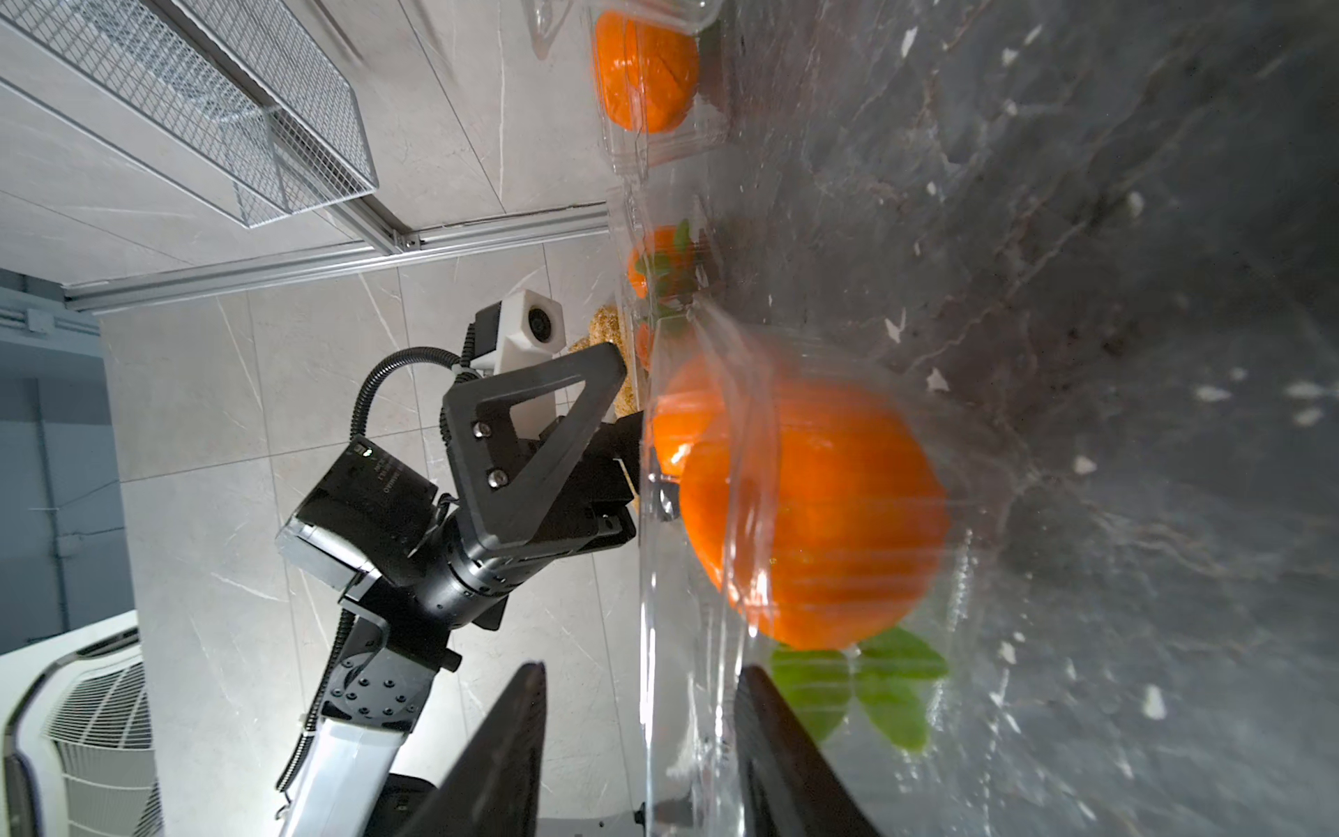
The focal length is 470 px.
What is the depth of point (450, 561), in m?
0.25
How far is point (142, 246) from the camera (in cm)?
68.2
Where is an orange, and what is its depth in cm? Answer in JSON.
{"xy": [644, 56], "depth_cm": 24.7}
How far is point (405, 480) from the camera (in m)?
0.26
